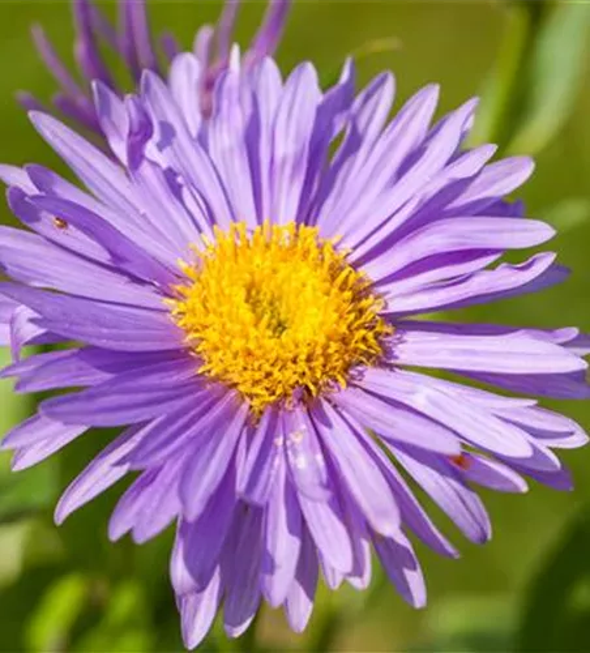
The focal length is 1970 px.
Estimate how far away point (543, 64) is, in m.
0.182
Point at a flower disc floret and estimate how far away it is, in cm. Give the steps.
Position in the image: (277, 312)
Edges: (178, 286), (381, 341)
Apparent span = sqrt((381 - 178)^2 + (341 - 286)^2) = 210 px
True span: about 1.5 cm
Distance from the camera = focal length * true span / apparent span = 1970 * 1.5 / 210 = 14.1 cm
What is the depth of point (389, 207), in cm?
14.4
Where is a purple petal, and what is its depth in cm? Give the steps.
Position in the image: (482, 353)
Edges: (394, 345), (585, 363)
Apparent span = sqrt((585 - 394)^2 + (363 - 345)^2) = 192 px
True span: about 1.3 cm
Distance from the camera = focal length * true span / apparent span = 1970 * 1.3 / 192 = 13.3 cm
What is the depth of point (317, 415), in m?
0.138
